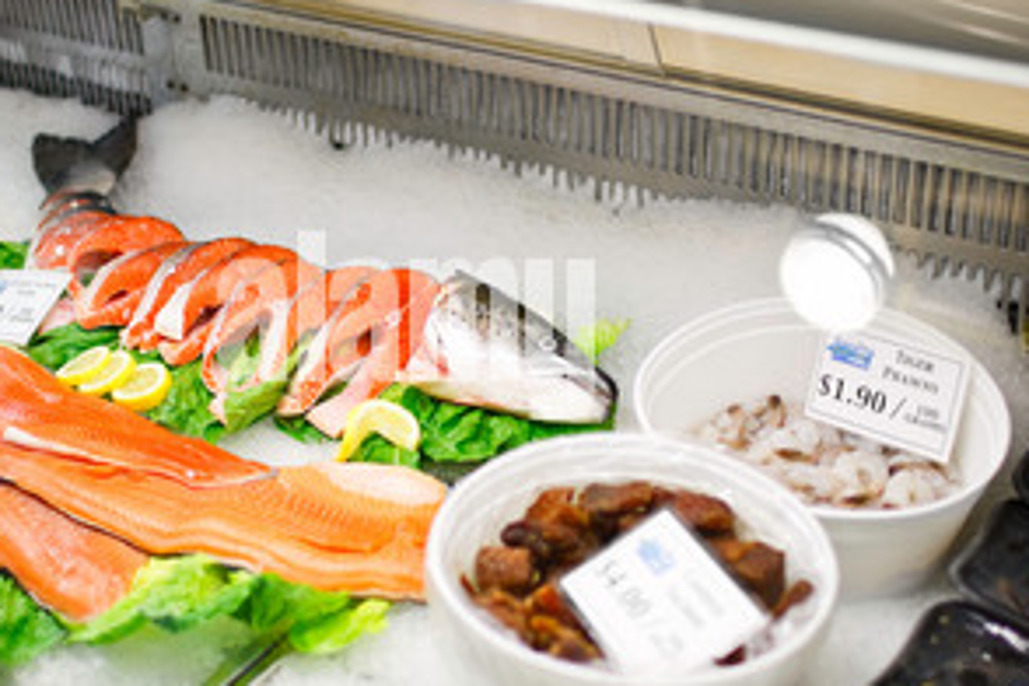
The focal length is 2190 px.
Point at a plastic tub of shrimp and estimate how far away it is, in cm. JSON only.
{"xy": [813, 453], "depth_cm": 140.2}
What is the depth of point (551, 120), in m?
1.638
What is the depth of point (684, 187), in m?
1.587
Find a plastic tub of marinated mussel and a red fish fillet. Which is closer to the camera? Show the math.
Plastic tub of marinated mussel: at (628, 610), depth ≈ 121.7 cm
Red fish fillet: at (246, 516), depth ≈ 143.8 cm
Comparison: 121.7 < 143.8
Closer to the camera: plastic tub of marinated mussel
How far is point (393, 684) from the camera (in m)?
1.346
